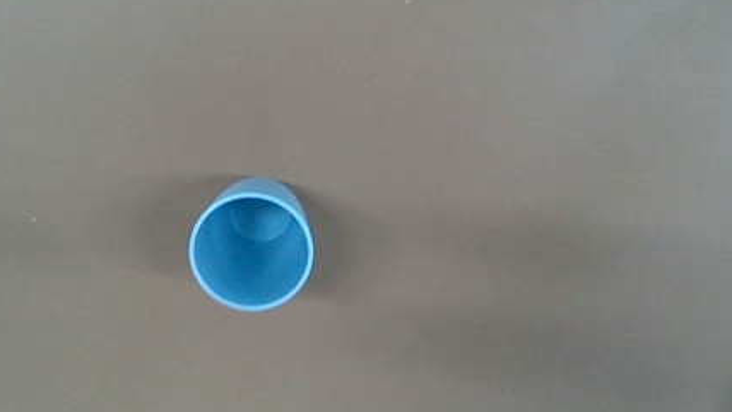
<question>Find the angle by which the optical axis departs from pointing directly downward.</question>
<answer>15°</answer>
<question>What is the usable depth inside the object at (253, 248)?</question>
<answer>101 mm</answer>
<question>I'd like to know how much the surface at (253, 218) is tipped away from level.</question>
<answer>4°</answer>
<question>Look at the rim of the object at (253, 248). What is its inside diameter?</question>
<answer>74 mm</answer>
